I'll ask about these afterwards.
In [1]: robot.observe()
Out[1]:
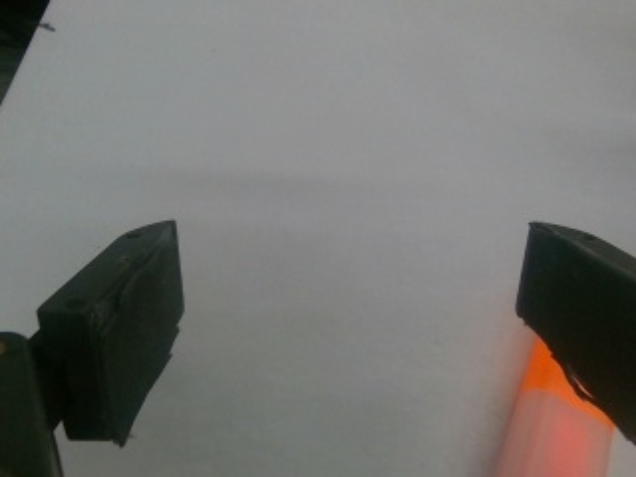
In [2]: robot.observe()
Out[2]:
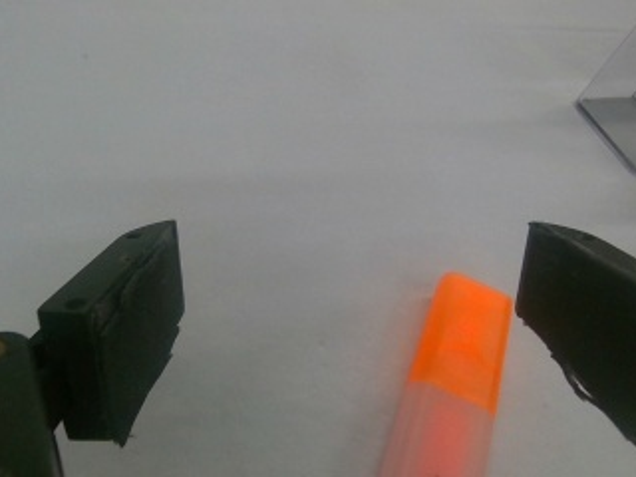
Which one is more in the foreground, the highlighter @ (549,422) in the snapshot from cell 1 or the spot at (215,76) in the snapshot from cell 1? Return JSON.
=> {"result": "highlighter @ (549,422) in the snapshot from cell 1"}
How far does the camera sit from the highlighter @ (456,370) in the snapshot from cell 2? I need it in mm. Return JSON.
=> {"result_mm": 122}
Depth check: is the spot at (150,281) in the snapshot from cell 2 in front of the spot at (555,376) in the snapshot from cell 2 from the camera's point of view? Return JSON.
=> {"result": true}
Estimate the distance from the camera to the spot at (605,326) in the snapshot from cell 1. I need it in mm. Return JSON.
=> {"result_mm": 81}
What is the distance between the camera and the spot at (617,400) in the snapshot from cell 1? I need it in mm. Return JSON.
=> {"result_mm": 78}
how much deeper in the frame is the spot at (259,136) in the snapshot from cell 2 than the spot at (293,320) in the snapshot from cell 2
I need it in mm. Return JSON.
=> {"result_mm": 45}
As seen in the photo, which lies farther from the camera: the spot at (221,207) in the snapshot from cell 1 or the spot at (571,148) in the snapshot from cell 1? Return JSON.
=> {"result": "spot at (571,148) in the snapshot from cell 1"}
